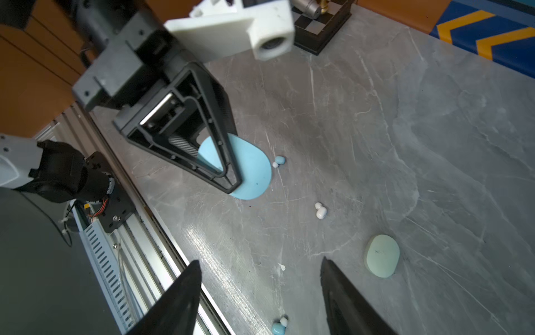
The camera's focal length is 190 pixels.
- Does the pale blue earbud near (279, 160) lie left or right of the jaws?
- right
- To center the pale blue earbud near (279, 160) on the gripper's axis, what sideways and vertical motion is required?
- right by 3.2 cm / down by 7.6 cm
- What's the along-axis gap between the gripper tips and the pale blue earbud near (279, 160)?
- roughly 27.9 cm
